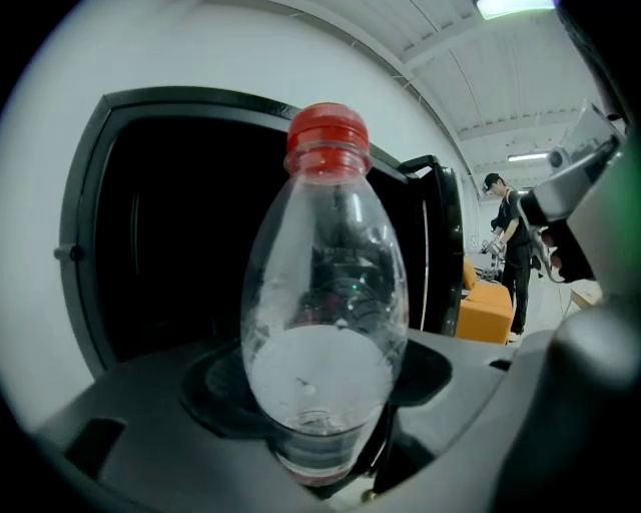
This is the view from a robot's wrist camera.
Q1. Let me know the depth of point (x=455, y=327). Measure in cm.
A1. That's 17.7 centimetres.

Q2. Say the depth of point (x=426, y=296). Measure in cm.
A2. Approximately 20.8 centimetres.

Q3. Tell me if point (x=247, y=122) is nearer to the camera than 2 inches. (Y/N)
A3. N

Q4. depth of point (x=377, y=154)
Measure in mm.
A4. Estimated at 149 millimetres.

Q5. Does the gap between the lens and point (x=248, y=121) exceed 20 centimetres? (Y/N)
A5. N

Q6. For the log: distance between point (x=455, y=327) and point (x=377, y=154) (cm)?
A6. Around 27.3 centimetres, point to point.

